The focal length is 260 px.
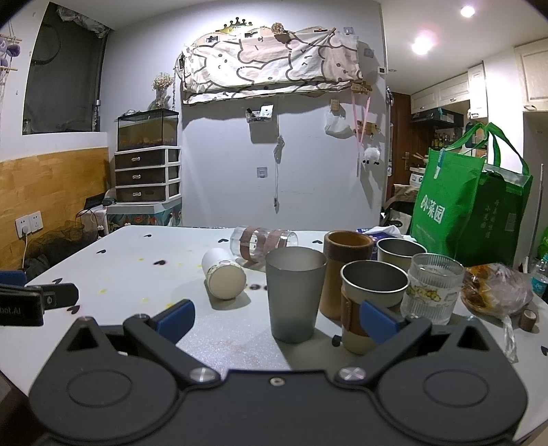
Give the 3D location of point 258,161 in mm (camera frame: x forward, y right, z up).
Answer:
(1310, -79, 322)

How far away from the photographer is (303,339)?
0.30 metres

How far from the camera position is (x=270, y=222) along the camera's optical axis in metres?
1.39

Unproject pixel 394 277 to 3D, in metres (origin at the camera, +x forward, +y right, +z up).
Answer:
(0.283, 0.147, -0.065)

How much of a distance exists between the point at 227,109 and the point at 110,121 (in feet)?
2.62

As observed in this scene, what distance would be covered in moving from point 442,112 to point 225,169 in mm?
2560

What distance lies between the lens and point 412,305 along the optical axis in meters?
0.25

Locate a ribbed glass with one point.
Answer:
[431, 287]

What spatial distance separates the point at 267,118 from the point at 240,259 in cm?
89.9

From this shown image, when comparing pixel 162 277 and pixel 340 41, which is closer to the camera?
pixel 162 277

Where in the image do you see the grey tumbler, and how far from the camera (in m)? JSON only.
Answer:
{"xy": [294, 293], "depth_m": 0.276}

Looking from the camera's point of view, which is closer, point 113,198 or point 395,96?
point 113,198

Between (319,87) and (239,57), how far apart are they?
0.46 meters

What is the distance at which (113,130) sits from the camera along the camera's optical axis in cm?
130.5

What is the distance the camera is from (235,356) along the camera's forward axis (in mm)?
278

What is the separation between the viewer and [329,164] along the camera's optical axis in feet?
4.19

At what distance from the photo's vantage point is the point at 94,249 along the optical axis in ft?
1.92

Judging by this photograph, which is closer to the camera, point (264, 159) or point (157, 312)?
point (157, 312)

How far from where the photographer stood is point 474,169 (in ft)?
1.18

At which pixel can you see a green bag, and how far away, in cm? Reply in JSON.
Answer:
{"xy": [463, 206], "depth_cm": 38.9}
